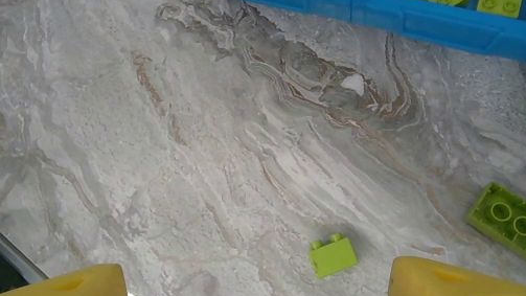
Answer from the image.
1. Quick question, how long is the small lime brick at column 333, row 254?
About 0.032 metres.
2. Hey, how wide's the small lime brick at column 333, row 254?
About 0.022 metres.
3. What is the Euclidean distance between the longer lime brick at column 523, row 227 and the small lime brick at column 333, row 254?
About 0.135 metres.
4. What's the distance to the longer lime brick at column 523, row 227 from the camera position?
About 0.285 metres.
